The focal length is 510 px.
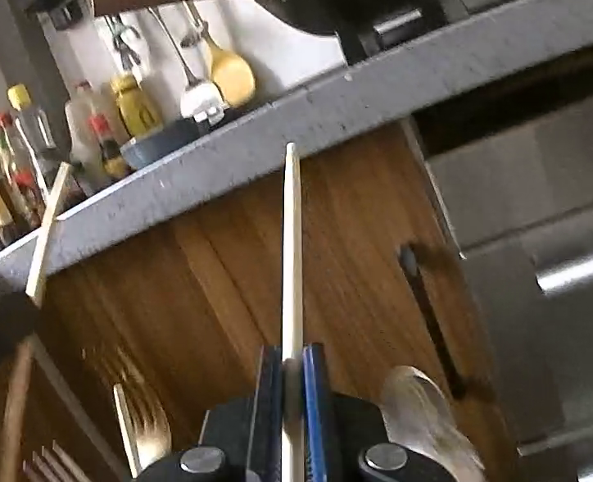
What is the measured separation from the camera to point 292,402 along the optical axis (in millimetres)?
112

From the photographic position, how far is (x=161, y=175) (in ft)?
1.280

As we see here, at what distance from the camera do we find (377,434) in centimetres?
9.3

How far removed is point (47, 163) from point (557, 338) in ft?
2.503

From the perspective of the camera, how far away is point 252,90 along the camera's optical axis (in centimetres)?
91.3

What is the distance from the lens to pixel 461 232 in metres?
0.375

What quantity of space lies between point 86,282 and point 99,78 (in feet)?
2.288

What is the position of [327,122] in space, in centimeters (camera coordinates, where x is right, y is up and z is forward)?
(2.1, 8.2, 34.3)

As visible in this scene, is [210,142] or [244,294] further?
[244,294]

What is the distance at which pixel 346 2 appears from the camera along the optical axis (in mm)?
533

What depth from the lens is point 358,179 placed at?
1.252 ft

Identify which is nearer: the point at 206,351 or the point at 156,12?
the point at 206,351

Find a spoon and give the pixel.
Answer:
(429, 416)

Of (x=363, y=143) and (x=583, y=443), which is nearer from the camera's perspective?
(x=363, y=143)

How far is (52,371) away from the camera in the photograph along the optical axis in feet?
1.789

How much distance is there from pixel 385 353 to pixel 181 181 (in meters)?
0.225

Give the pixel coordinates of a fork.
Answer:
(142, 428)

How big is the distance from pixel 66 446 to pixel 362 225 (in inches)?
17.21

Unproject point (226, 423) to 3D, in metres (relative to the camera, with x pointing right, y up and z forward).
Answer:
(-0.014, -0.036, 0.096)
